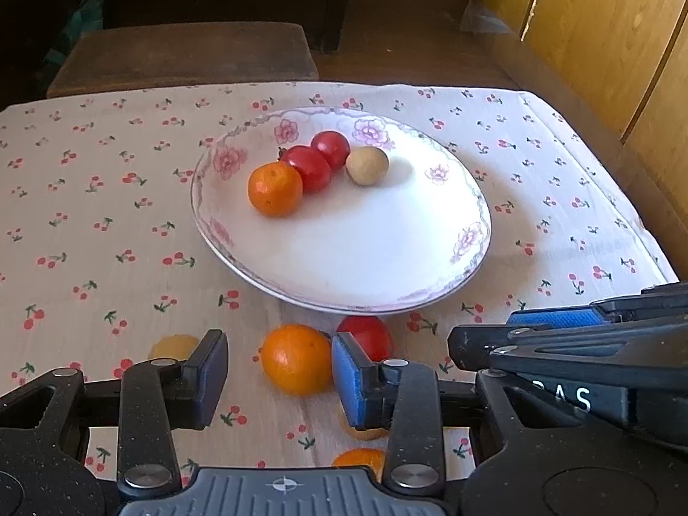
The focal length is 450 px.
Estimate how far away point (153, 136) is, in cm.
35.7
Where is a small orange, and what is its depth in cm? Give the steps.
Location: (297, 354)
Opposite edges: (293, 324), (297, 396)
Span in the image = sqrt((297 - 293)^2 + (396 - 324)^2) = 72 px
Actual span: about 3.4 cm
Depth = focal length * actual span / span in the image = 450 * 3.4 / 72 = 21.2 cm
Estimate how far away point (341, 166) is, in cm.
31.7
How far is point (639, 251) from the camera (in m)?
0.288
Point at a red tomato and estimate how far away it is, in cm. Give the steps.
Location: (331, 144)
Opposite edges: (320, 132), (345, 161)
Span in the image = sqrt((345 - 320)^2 + (161 - 132)^2) = 38 px
Actual span: about 2.7 cm
Depth = focal length * actual span / span in the image = 450 * 2.7 / 38 = 32.0 cm
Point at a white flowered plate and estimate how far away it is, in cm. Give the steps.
Location: (394, 245)
Opposite edges: (192, 190), (490, 231)
Span in the image = sqrt((490 - 192)^2 + (231 - 190)^2) = 301 px
Actual span: about 18.1 cm
Depth = focal length * actual span / span in the image = 450 * 18.1 / 301 = 27.1 cm
